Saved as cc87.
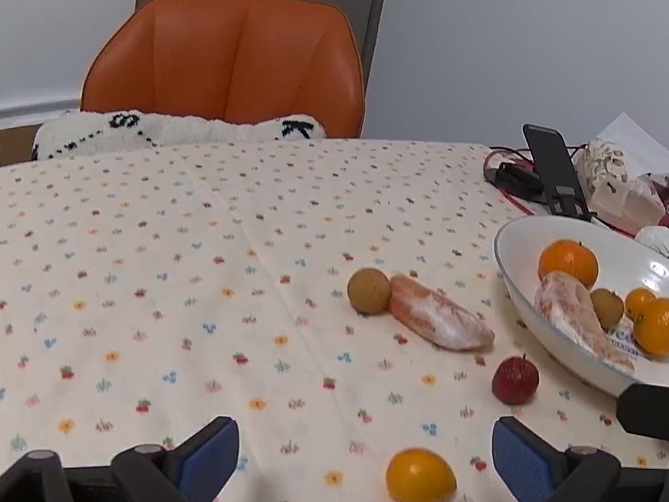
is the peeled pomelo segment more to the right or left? right
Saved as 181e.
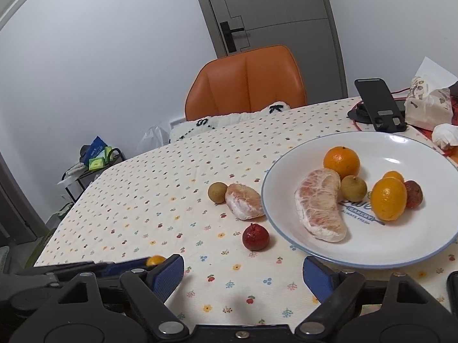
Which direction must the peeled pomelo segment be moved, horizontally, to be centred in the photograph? left
